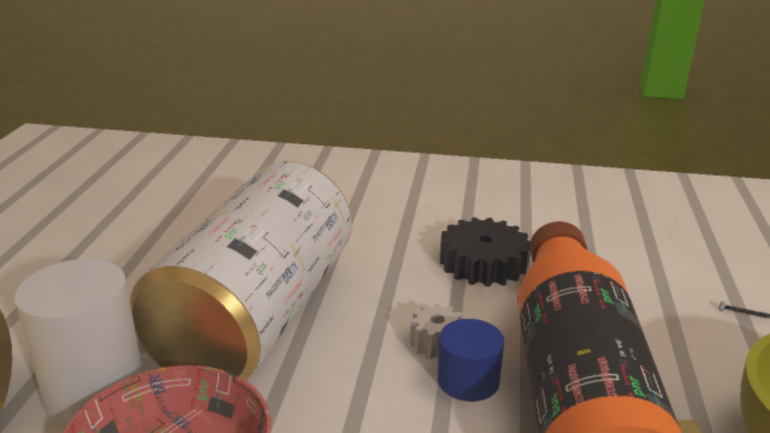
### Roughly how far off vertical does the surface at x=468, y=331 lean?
About 90°

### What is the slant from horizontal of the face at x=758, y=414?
About 87°

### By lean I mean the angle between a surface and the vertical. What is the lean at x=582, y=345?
About 70°

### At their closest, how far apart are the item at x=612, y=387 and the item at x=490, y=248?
About 0.7 centimeters

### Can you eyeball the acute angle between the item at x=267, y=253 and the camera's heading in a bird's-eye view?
About 18°

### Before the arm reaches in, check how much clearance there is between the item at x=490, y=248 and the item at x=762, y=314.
About 10.5 centimeters

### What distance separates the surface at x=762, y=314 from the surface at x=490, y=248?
About 14.9 centimeters

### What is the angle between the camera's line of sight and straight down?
About 61°

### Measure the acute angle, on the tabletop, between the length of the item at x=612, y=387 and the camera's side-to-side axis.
About 87°

